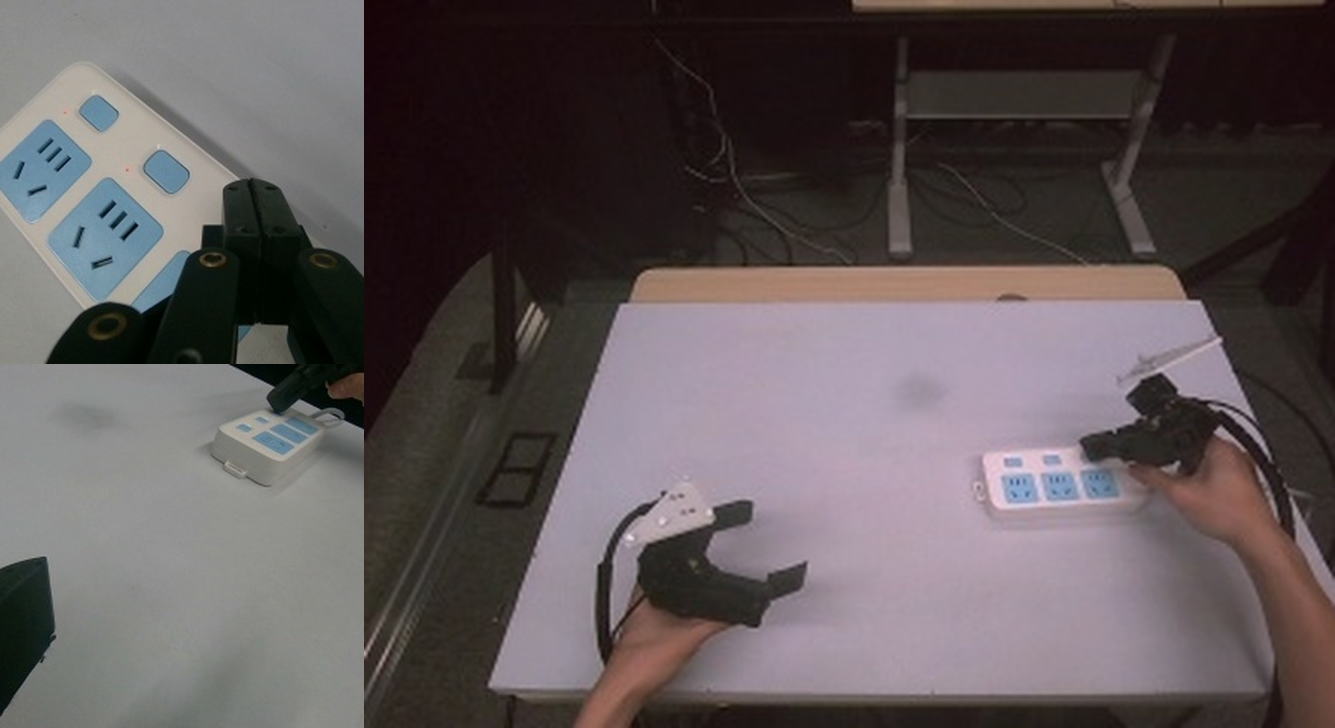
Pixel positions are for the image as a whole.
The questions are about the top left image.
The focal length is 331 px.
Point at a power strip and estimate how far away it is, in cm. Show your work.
Pixel: (69, 189)
Edges: (40, 255), (171, 124)
Apparent span = √((171 − 40)² + (255 − 124)²) = 185 px
Actual span ≈ 7.0 cm
Distance = focal length × actual span / apparent span = 331 × 7.0 / 185 = 12.5 cm
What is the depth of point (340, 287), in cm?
6.1
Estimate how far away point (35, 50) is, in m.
0.196
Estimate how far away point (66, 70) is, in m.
0.149
